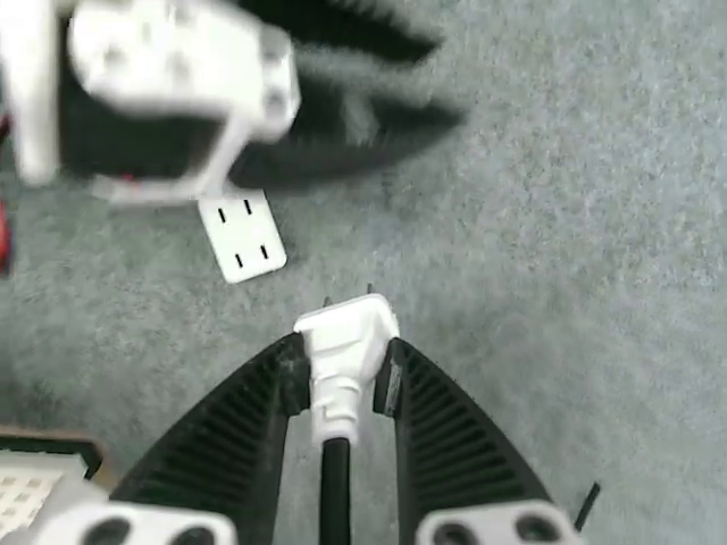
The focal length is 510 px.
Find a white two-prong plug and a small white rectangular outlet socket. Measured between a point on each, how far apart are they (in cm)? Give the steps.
White two-prong plug: at (347, 335), depth ≈ 13.0 cm
Small white rectangular outlet socket: at (239, 221), depth ≈ 24.7 cm
Difference across the image ≈ 6.7 cm
Depth difference = 24.7 − 13.0 = 11.7 cm
Total distance = √(difference across the image² + depth difference²) = √(6.7² + 11.7²) = 13.5 cm
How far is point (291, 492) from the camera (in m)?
0.291
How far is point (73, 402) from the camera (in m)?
0.255
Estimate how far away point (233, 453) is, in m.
0.091
